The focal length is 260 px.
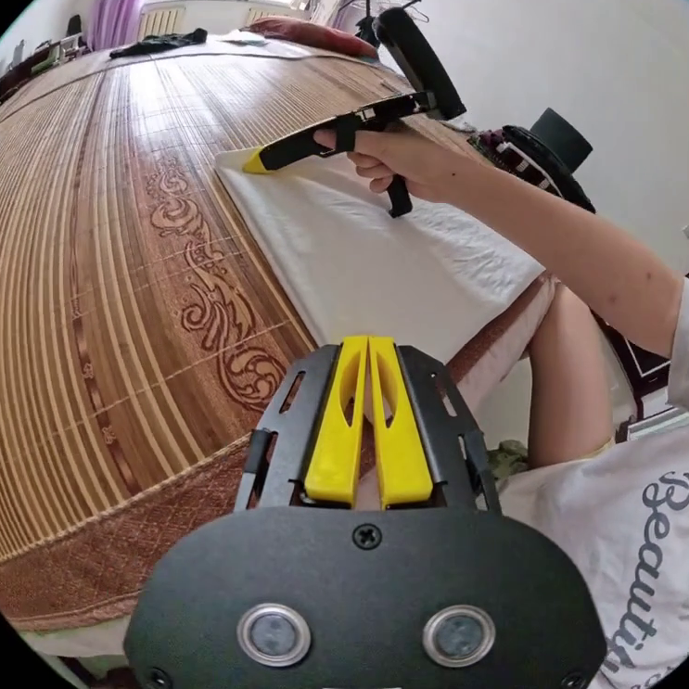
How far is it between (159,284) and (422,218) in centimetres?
41.2

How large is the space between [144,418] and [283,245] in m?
0.255

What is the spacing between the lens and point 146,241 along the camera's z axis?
0.866 feet

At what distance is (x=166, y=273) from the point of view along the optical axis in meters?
0.260

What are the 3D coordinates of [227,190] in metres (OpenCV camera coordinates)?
(-0.181, -0.229, 0.335)

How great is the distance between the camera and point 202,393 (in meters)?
0.229

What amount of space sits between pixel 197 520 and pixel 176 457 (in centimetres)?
5.9

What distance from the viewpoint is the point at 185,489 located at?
0.187 meters

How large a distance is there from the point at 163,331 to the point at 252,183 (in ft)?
0.853

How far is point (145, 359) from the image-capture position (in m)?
0.219

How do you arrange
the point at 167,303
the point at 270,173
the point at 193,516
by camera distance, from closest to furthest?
the point at 193,516, the point at 167,303, the point at 270,173

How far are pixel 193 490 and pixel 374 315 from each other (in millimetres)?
266

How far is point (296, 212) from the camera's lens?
34.8 cm

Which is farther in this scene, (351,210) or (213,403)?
(351,210)

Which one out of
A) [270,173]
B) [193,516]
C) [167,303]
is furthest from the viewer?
[270,173]

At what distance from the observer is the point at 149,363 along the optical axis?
22.0 cm

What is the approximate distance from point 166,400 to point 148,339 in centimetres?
6.6

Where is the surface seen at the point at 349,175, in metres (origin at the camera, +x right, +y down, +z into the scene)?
(0.003, -0.296, 0.404)

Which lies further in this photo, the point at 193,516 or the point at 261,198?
the point at 261,198

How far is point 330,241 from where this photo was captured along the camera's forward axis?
0.345m

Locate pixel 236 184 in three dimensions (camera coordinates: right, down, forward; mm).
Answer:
(-168, -240, 336)

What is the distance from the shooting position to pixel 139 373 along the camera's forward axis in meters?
0.213

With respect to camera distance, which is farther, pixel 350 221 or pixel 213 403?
pixel 350 221
